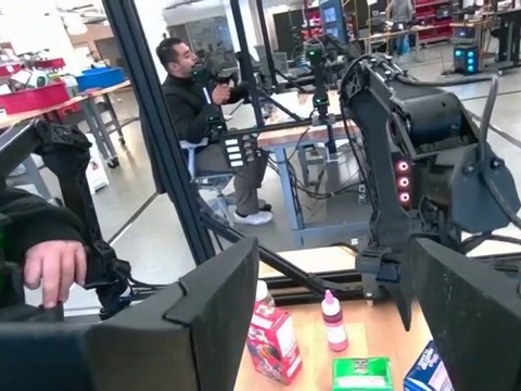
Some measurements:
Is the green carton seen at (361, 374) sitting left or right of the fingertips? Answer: right
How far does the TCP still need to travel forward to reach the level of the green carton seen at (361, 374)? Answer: approximately 0.223 m
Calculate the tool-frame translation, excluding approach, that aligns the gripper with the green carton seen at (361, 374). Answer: 0.057 m right, then 0.296 m down
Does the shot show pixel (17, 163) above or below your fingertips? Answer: above
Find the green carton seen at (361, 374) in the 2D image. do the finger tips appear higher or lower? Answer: higher
